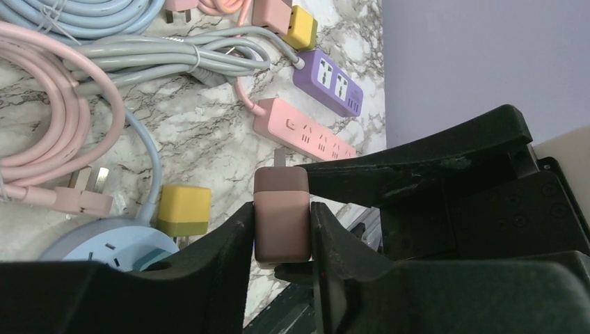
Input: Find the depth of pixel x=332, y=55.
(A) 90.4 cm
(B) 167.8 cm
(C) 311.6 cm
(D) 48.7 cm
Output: D
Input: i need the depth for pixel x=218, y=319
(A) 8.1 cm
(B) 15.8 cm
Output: A
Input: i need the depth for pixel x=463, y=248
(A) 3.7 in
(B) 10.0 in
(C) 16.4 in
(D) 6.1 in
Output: D
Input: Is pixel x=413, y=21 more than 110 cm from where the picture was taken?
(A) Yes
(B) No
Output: B
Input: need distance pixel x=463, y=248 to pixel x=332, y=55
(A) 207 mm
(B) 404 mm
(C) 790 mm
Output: B
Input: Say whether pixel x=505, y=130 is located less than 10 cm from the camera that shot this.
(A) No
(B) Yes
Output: A
